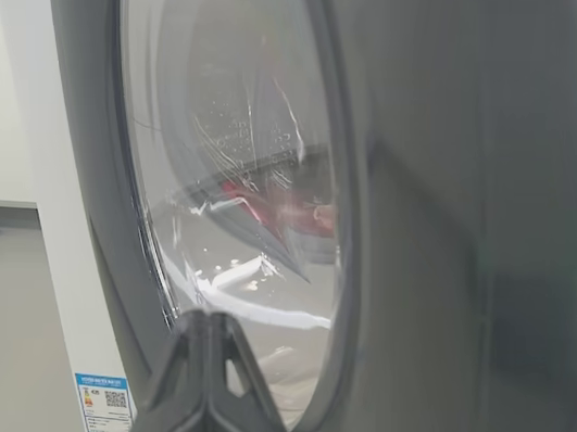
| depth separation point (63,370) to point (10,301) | 14.6 cm. |
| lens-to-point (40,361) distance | 75.4 cm. |
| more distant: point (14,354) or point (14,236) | Point (14,236). |
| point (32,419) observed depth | 65.0 cm. |
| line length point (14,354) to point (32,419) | 15.5 cm. |
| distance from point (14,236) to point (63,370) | 49.3 cm. |
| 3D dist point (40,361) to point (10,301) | 19.4 cm. |
